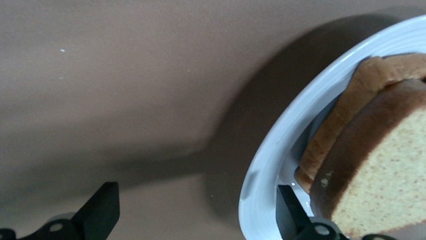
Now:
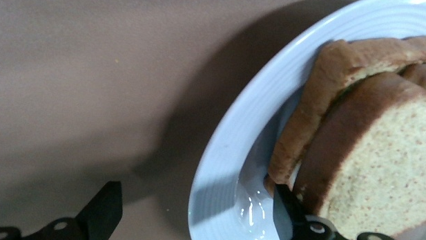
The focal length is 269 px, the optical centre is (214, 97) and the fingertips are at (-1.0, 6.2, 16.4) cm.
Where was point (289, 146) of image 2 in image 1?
[323, 143]
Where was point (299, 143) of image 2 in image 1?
[333, 141]
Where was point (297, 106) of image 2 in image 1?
[333, 109]
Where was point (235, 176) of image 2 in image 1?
[276, 168]
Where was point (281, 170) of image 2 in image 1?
[314, 164]
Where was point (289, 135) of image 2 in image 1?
[323, 134]
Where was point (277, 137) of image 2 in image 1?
[309, 137]
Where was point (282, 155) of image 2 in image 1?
[316, 151]
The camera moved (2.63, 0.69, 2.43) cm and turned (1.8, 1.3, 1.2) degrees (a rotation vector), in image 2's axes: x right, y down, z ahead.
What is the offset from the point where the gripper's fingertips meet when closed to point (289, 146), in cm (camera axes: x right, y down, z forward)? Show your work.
Match in image 1: (323, 143)
Lens distortion: small
Corrected for the turn = (323, 143) rotated by (-1.8, -1.3, -1.2) degrees = (318, 149)
Parallax in x = 318 - 289 = 29 px
Pixels from centre = 318 - 214 = 104 px
Depth = (focal length × move right - pixels from centre × move ahead) / parallax = (269 × 2.63 - 104 × 2.43) / 29 = (707.47 - 252.72) / 29 = 454.75 / 29 = 15.7 cm
Right of the camera = (x - centre x) × depth / focal length = (289 - 214) × 15.7 / 269 = 4.4 cm
Down from the camera = (y - centre y) × depth / focal length = (146 - 97) × 15.7 / 269 = 2.9 cm
From the fingertips = (right, down, depth) - fingertips = (4.4, 2.9, 15.7) - (-1.0, 6.2, 16.4) = (5.4, -3.3, -0.7) cm
Between the fingers? no
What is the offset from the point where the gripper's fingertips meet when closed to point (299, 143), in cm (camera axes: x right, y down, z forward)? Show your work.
Match in image 1: (333, 141)
Lens distortion: small
Corrected for the turn = (333, 141) rotated by (-1.8, -1.3, -1.2) degrees = (327, 147)
Parallax in x = 327 - 299 = 28 px
Pixels from centre = 327 - 214 = 113 px
Depth = (focal length × move right - pixels from centre × move ahead) / parallax = (269 × 2.63 - 113 × 2.43) / 28 = (707.47 - 274.59) / 28 = 432.88 / 28 = 15.5 cm
Right of the camera = (x - centre x) × depth / focal length = (299 - 214) × 15.5 / 269 = 4.9 cm
Down from the camera = (y - centre y) × depth / focal length = (143 - 97) × 15.5 / 269 = 2.7 cm
From the fingertips = (right, down, depth) - fingertips = (4.9, 2.7, 15.5) - (-1.0, 6.2, 16.4) = (5.9, -3.5, -0.9) cm
Between the fingers? no
